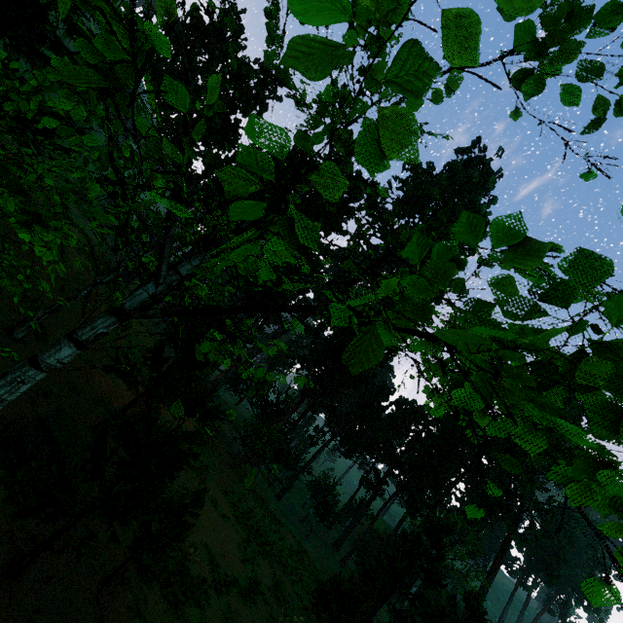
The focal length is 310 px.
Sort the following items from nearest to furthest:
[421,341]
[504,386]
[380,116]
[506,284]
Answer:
[380,116] → [504,386] → [506,284] → [421,341]

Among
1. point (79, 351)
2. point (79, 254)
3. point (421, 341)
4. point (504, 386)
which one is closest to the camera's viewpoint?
point (504, 386)

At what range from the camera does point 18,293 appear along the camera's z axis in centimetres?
631

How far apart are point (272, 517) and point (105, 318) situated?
29516 millimetres

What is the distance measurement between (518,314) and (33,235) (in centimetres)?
501

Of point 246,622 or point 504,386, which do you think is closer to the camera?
point 504,386

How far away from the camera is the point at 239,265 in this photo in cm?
713

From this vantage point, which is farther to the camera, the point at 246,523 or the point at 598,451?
the point at 246,523

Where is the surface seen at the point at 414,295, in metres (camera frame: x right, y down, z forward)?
(1.07, -0.17, 3.25)

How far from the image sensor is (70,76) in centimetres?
254

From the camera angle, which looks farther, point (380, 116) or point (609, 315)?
point (609, 315)

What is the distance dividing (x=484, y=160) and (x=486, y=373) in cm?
5522

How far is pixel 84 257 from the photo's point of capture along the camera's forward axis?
24.0m

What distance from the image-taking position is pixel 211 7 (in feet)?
19.9

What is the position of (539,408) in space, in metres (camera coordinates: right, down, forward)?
(1.36, 0.58, 1.86)

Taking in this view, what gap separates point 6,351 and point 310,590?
2533 cm

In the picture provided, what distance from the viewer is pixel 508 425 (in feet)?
7.36

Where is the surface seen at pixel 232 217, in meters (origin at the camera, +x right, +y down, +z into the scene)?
(-0.51, -0.61, 2.01)

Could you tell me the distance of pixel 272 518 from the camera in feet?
91.0

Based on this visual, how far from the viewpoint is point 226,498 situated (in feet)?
79.0

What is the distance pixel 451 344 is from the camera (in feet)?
10.8

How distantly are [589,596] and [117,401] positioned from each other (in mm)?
23038

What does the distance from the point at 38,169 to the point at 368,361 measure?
15.4ft
